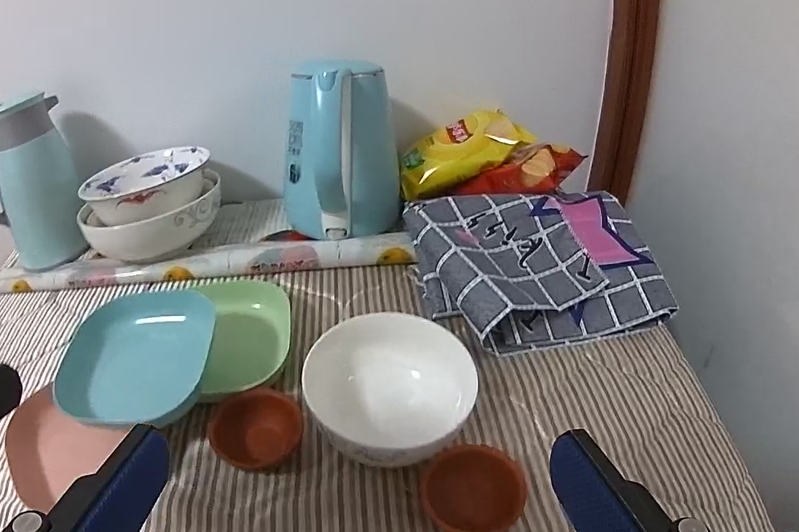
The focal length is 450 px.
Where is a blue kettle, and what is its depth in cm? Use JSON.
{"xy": [341, 181], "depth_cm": 43.1}
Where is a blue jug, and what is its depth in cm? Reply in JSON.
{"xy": [38, 181], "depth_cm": 45.9}
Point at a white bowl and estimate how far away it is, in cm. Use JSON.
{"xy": [390, 382], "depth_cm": 35.2}
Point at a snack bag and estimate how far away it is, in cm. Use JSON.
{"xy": [479, 142], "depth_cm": 52.1}
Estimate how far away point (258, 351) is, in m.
0.406
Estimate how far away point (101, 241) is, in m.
0.456
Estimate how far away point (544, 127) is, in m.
0.615
